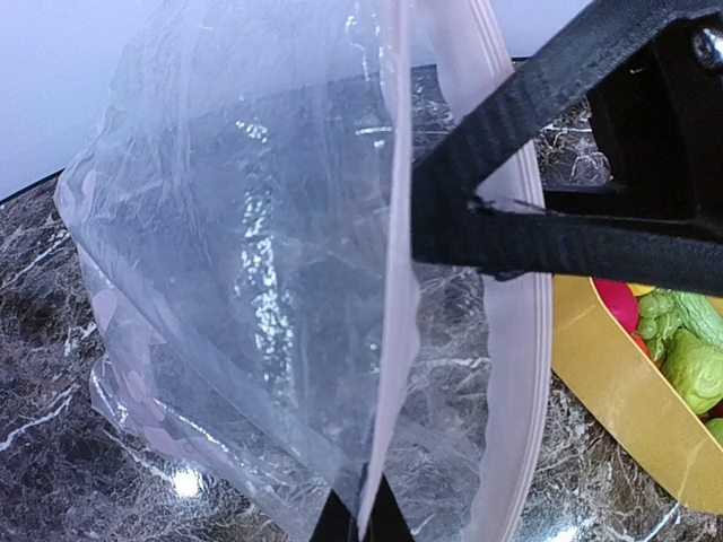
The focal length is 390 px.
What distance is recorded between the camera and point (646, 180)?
85 mm

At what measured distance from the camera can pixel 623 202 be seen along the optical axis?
0.09 m

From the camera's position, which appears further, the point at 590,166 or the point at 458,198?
the point at 590,166

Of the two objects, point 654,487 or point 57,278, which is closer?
point 654,487

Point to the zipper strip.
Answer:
(522, 339)

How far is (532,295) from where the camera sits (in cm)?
7.7

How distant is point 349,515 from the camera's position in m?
0.07

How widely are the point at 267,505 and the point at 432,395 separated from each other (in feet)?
0.48

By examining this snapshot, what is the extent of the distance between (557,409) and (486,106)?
295 mm

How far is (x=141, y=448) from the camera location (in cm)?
25.1

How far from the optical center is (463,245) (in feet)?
0.23

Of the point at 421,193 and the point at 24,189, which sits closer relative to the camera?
the point at 421,193

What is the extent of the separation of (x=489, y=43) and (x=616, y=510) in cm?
35.3

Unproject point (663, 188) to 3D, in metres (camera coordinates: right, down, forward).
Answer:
(0.088, -0.024, 0.083)

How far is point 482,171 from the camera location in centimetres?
6.2

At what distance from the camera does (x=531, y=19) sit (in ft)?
1.53

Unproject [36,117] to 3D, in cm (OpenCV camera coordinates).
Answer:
(-37.8, -18.5, 33.1)

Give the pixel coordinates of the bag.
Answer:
(249, 282)

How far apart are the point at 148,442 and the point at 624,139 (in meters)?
0.33
